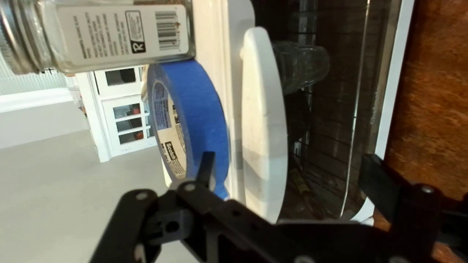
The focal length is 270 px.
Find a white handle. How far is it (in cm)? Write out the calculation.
Location: (265, 124)
Edges: (240, 124), (286, 125)
Size in pixels = sqrt((286 - 240)^2 + (125 - 124)^2) = 46 px
Physical size ≈ 2.7 cm
Distance from the camera = focal length * physical size / size in pixels = 270 * 2.7 / 46 = 15.8 cm
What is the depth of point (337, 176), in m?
0.287
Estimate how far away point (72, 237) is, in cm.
154.0
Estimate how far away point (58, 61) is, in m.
0.147
